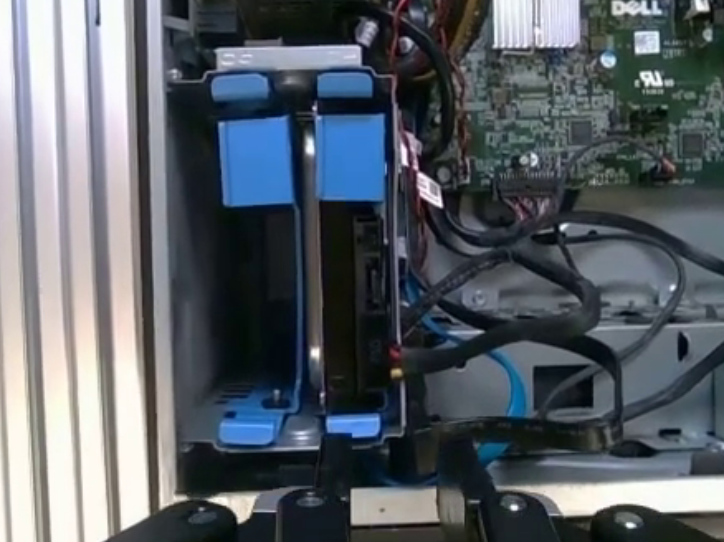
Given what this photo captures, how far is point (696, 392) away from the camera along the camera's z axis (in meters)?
0.259

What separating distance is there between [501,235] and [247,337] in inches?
5.34

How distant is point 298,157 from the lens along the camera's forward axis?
0.675 feet

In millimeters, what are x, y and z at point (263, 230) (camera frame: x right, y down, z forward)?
(-51, -21, 338)

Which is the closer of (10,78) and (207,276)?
(207,276)

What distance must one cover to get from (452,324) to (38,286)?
0.228 meters

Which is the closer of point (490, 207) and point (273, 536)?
point (273, 536)

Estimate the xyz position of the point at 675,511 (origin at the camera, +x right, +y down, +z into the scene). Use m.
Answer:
(0.091, 0.070, 0.192)

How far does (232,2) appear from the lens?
211mm

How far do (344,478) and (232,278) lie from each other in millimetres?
173

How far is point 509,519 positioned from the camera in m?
0.112

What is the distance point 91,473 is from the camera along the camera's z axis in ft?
1.129

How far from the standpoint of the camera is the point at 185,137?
0.210 meters

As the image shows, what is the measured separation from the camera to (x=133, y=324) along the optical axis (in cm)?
34.6

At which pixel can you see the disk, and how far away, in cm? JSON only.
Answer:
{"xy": [354, 291], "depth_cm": 20.2}

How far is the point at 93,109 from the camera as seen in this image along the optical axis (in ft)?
1.131

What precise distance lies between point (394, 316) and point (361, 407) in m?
0.030

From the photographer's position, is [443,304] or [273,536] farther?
[443,304]

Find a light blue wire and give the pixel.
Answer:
[516,399]
